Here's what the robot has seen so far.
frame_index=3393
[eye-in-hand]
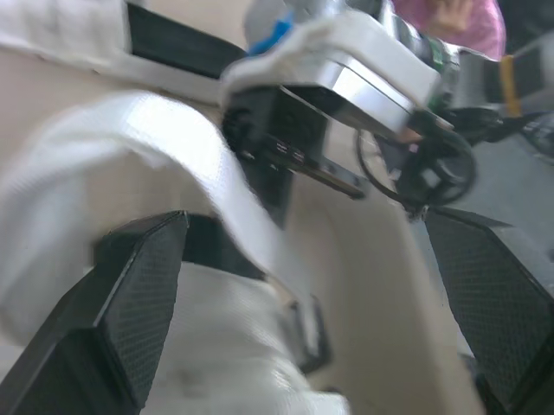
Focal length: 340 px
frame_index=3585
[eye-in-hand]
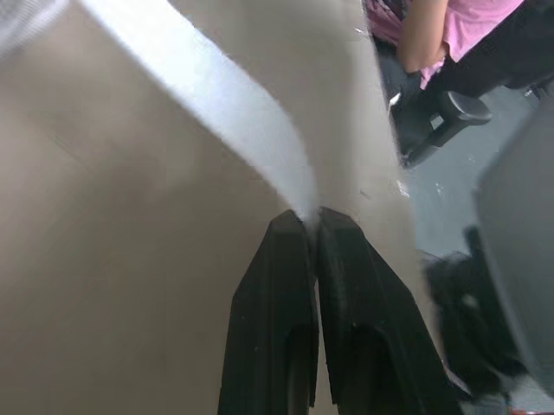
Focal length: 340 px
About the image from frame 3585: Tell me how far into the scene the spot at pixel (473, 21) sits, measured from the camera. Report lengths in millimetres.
about 799 mm

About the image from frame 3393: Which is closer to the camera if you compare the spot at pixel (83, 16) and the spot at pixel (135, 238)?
the spot at pixel (135, 238)

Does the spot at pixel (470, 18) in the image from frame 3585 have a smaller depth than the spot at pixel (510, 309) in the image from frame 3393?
nope

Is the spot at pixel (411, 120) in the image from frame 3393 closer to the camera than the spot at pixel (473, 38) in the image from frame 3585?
yep

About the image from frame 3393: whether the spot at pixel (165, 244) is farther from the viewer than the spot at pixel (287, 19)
nope

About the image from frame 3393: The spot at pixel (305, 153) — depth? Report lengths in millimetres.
about 156 mm

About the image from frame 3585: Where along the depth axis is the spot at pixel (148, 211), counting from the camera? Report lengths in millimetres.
about 99 mm

